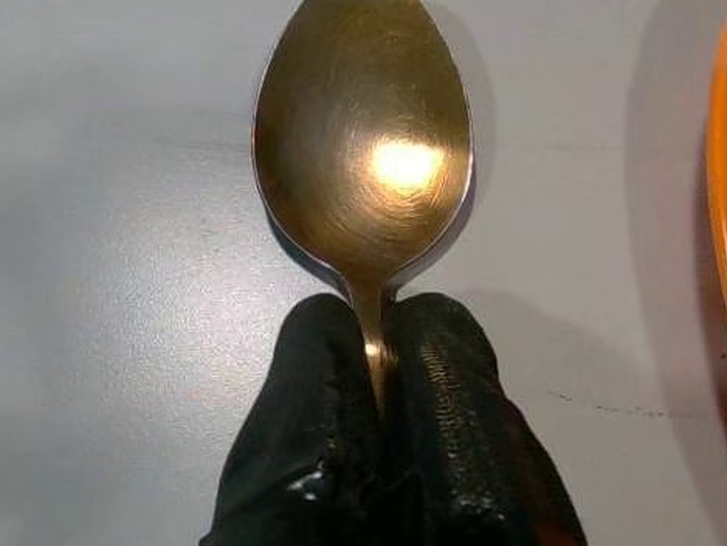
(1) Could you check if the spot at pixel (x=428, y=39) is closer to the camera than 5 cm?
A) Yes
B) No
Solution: B) No
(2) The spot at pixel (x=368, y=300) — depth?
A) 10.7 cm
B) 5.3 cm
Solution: A) 10.7 cm
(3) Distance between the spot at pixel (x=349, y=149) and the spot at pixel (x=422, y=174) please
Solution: 1.4 cm
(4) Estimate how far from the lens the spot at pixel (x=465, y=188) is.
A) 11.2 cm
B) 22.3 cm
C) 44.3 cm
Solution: A) 11.2 cm
